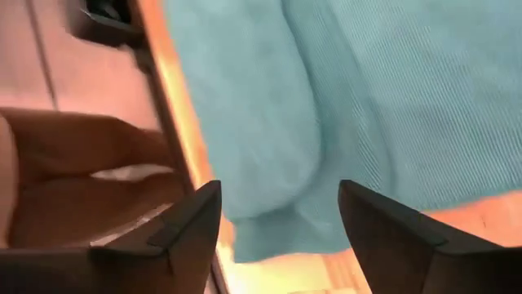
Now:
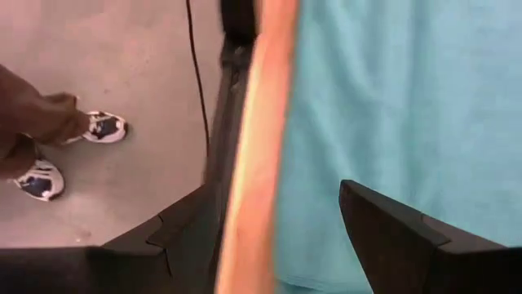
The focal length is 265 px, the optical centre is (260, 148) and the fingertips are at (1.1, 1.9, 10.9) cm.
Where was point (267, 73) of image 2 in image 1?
[169, 57]
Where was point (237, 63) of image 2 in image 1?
[145, 60]
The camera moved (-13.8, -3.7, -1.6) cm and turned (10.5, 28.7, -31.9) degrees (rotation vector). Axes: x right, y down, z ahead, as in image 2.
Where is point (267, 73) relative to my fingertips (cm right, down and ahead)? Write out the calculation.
Match in image 1: (169, 57)
Lens distortion: small
Corrected for the turn = (169, 57) rotated by (-10.5, -28.7, 31.9) degrees = (70, 7)
Parallax in x = 70 - 267 = -197 px
Pixels from centre = 70 - 260 = -190 px
Depth = (focal length · move right - pixels from centre · move ahead) / parallax = (265 · (-13.8) - (-190) · (-1.6)) / (-197) = (-3657 - 304) / (-197) = -3961 / (-197) = 20.1 cm
Right of the camera = (x - centre x) · depth / focal length = (267 - 260) · 20.1 / 265 = 0.5 cm
Down from the camera = (y - centre y) · depth / focal length = (73 - 148) · 20.1 / 265 = -5.7 cm
From the fingertips = (right, down, depth) - fingertips = (0.5, -5.7, 20.1) - (1.1, 1.9, 10.9) = (-0.6, -7.6, 9.2) cm
Would the fingertips close on that exact spot? no
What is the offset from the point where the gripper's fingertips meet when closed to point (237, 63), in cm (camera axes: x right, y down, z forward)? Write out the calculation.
Match in image 1: (145, 60)
Lens distortion: small
Corrected for the turn = (145, 60) rotated by (-10.5, -28.7, 31.9) degrees = (36, -14)
Parallax in x = 36 - 237 = -201 px
Pixels from centre = 36 - 260 = -224 px
Depth = (focal length · move right - pixels from centre · move ahead) / parallax = (265 · (-13.8) - (-224) · (-1.6)) / (-201) = (-3657 - 358.4) / (-201) = -4015.4 / (-201) = 20.0 cm
Right of the camera = (x - centre x) · depth / focal length = (237 - 260) · 20.0 / 265 = -1.7 cm
Down from the camera = (y - centre y) · depth / focal length = (63 - 148) · 20.0 / 265 = -6.4 cm
From the fingertips = (right, down, depth) - fingertips = (-1.7, -6.4, 20.0) - (1.1, 1.9, 10.9) = (-2.8, -8.3, 9.1) cm
Would the fingertips close on that exact spot? no
